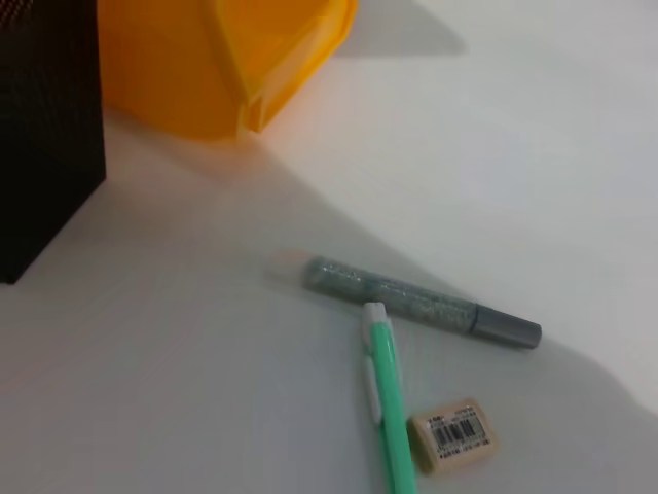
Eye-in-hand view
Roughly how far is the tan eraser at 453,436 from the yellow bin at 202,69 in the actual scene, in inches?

7.4 in

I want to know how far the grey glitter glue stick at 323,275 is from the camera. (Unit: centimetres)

29.0 cm

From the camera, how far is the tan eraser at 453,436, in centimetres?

25.7 cm

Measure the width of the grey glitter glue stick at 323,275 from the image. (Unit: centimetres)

1.5 cm

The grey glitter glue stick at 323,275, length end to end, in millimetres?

131 mm

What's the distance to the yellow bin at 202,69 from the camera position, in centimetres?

27.2 cm

